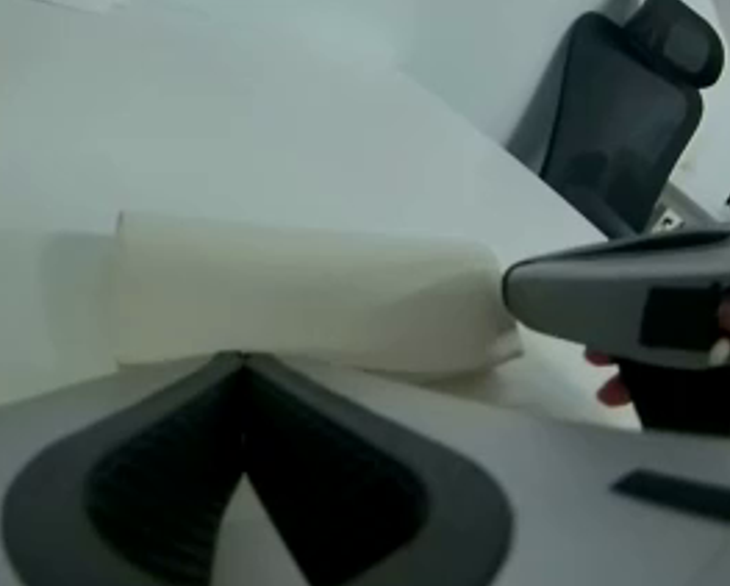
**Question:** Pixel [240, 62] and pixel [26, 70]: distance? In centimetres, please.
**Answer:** 19.8 centimetres

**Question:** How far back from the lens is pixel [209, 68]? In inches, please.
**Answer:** 11.5 inches

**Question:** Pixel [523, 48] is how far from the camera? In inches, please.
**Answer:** 28.2 inches

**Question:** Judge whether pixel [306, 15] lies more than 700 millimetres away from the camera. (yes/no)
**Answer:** No

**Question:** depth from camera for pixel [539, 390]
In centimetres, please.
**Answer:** 21.5 centimetres

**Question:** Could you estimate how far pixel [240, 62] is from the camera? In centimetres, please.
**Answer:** 32.8 centimetres

